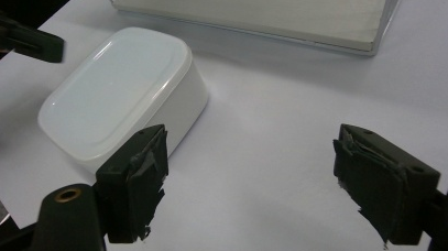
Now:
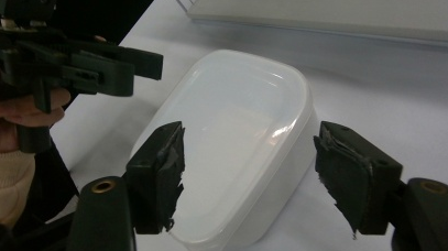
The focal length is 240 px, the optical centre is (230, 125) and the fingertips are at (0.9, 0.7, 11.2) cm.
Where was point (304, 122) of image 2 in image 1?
[184, 73]
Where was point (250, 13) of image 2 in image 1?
[167, 8]
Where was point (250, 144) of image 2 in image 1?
[144, 88]
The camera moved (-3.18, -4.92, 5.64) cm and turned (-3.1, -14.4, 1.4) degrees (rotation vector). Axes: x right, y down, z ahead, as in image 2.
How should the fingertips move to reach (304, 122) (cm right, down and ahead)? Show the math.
In image 1: (184, 73)
Lens distortion: small
Corrected for the turn = (184, 73) rotated by (3.1, 14.4, -1.4) degrees = (243, 61)
Shift in x = 243 - 304 = -61 px
Pixels from centre = 243 - 230 = 13 px
Depth = (focal length × move right - pixels from centre × move ahead) / shift = (240 × (-3.18) - 13 × 5.64) / (-61) = (-763.2 - 73.32) / (-61) = -836.52 / (-61) = 13.7 cm
Right of the camera = (x - centre x) × depth / focal length = (304 - 230) × 13.7 / 240 = 4.2 cm
Down from the camera = (y - centre y) × depth / focal length = (122 - 125) × 13.7 / 240 = -0.2 cm
From the fingertips = (right, down, depth) - fingertips = (4.2, -0.2, 13.7) - (0.9, 0.7, 11.2) = (3.3, -0.9, 2.5) cm
Would the fingertips close on that exact spot? no
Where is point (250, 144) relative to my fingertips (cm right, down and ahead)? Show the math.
In image 1: (144, 88)
Lens distortion: small
Corrected for the turn = (144, 88) rotated by (3.1, 14.4, -1.4) degrees = (206, 78)
Shift in y = 78 - 144 = -66 px
Pixels from centre = 78 - 125 = -47 px
Depth = (focal length × move down - pixels from centre × move ahead) / shift = (240 × (-4.92) - (-47) × 5.64) / (-66) = (-1180.8 - (-265.08)) / (-66) = -915.72 / (-66) = 13.9 cm
Right of the camera = (x - centre x) × depth / focal length = (250 - 230) × 13.9 / 240 = 1.2 cm
Down from the camera = (y - centre y) × depth / focal length = (144 - 125) × 13.9 / 240 = 1.1 cm
From the fingertips = (right, down, depth) - fingertips = (1.2, 1.1, 13.9) - (0.9, 0.7, 11.2) = (0.3, 0.4, 2.7) cm
Would the fingertips close on that exact spot? no
